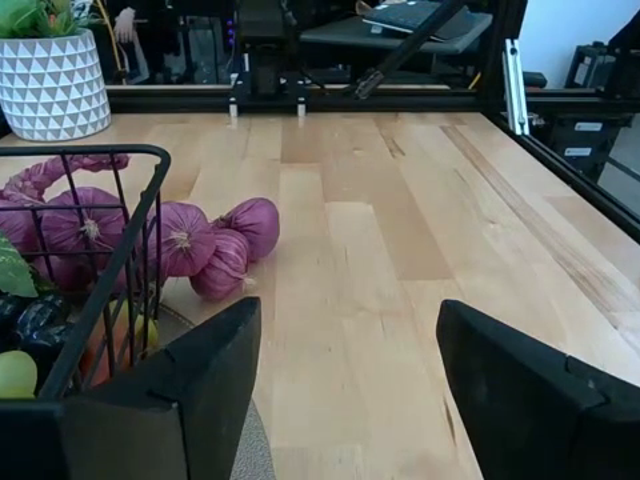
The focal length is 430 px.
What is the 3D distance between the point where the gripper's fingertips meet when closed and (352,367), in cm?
16.7

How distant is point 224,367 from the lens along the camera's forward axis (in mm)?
75

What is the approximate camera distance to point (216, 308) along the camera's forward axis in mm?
310

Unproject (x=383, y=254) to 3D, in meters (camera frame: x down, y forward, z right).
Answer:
(0.012, 0.371, 0.054)

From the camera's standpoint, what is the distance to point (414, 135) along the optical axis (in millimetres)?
625

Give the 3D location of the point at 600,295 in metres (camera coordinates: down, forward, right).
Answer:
(0.042, 0.329, 0.214)

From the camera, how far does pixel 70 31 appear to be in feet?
1.844

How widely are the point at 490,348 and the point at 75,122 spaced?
652 mm

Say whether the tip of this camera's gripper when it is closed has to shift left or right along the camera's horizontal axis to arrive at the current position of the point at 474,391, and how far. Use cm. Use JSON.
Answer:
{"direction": "right", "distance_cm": 2.3}

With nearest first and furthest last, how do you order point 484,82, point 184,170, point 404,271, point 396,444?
point 396,444 < point 404,271 < point 184,170 < point 484,82

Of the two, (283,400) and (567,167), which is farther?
(567,167)

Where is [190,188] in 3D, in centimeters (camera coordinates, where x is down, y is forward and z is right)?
(-5.6, 47.2, -14.3)

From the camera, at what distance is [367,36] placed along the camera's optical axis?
983mm

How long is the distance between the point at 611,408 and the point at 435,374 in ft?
0.705

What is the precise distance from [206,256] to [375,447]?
0.505 ft

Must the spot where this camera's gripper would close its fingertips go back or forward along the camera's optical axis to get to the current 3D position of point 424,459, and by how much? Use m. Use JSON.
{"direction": "forward", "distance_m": 0.107}

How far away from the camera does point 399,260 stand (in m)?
0.362

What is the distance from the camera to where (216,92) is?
0.739 m

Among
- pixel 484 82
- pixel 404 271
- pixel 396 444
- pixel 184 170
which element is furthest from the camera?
pixel 484 82

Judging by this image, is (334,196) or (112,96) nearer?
(334,196)

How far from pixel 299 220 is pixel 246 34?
13.48 inches

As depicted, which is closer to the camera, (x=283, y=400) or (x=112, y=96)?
(x=283, y=400)

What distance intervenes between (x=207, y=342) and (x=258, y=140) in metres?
0.549

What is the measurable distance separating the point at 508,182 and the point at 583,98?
14.23 inches

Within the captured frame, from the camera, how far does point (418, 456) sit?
21.8 cm

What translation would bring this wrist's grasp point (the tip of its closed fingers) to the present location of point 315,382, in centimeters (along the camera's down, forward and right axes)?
(6.4, 14.6, -1.1)

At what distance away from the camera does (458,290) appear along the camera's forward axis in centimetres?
33.1
